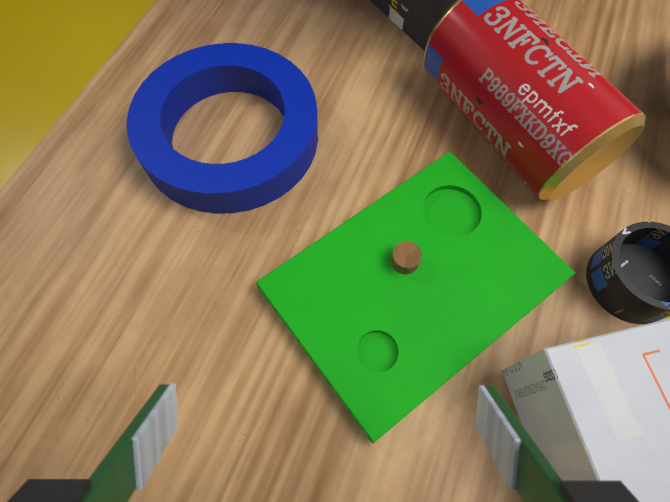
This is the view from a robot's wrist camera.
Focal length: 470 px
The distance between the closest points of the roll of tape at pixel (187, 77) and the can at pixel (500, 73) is 7 centimeters.
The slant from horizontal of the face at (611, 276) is 89°.
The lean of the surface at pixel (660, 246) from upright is 0°.
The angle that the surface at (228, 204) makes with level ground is 90°.
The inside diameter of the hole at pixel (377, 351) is 2 centimeters.
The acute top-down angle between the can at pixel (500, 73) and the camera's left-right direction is 59°.
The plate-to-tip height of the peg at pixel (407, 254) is 1 centimeter.
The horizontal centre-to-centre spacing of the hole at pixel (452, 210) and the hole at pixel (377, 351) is 10 centimeters.
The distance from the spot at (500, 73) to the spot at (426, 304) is 13 centimeters.
